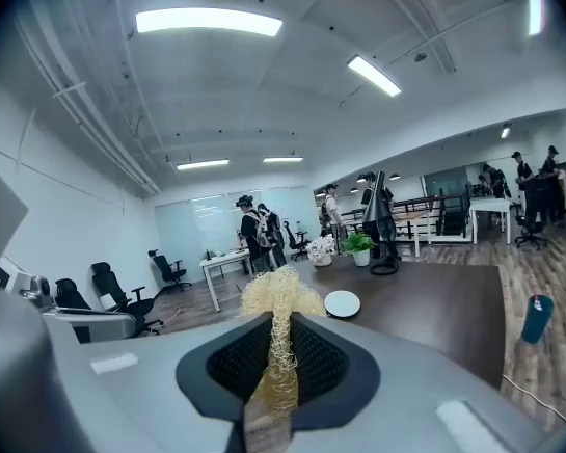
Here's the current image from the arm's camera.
> Work out how far the plate near (344, 303) is from the camera's viewpoint.
0.50m
> I'm trying to tell which is farther from the camera, pixel (149, 311) or pixel (384, 141).
pixel (384, 141)
> What's the distance to pixel (318, 178) from the camera position?
5.27m
